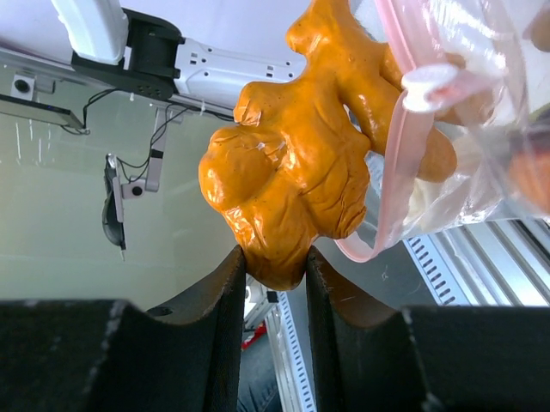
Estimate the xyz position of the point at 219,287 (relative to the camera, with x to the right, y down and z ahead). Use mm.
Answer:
(-16, 22, 92)

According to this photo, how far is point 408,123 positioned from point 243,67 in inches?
15.67

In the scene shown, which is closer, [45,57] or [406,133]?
[406,133]

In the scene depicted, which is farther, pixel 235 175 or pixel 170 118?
pixel 170 118

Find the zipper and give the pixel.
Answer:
[398, 163]

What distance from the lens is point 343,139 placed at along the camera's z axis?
138 mm

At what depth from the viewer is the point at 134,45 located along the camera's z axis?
44.4 centimetres

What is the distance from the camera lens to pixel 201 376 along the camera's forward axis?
0.06 meters

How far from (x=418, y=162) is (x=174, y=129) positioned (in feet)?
2.94

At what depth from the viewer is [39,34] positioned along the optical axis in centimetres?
65.7

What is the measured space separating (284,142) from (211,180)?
3.3 cm

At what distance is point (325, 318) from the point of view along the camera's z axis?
0.232 feet

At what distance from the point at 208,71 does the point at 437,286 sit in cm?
42.5

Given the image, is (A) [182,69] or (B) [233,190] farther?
(A) [182,69]

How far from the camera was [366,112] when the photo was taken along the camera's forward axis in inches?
5.54

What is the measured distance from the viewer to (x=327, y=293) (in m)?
0.09

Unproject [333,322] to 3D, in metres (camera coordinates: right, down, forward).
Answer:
(0.010, 0.021, 0.061)

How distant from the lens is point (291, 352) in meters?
0.75
